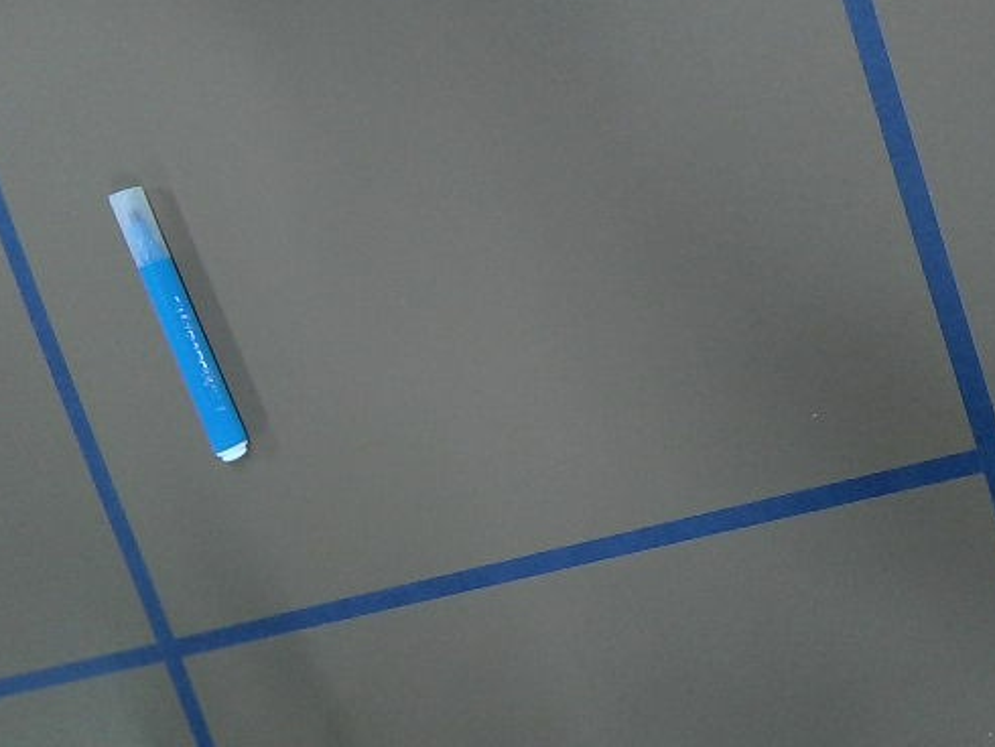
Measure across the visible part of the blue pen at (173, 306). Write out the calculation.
Physical size ≈ 13.4 cm
Opposite edges: (124, 188), (236, 458)
Apparent size = √((236 - 124)² + (458 - 188)²) = 292 px
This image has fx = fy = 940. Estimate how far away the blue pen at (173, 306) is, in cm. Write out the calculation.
Depth = focal length × physical size / apparent size = 940 × 13.4 / 292 = 43.1 cm
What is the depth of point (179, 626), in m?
0.464
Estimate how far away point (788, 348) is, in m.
0.382
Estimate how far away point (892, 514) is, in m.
0.382
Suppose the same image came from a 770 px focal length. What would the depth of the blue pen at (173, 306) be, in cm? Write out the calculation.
Depth = focal length × physical size / apparent size = 770 × 13.4 / 292 = 35.3 cm
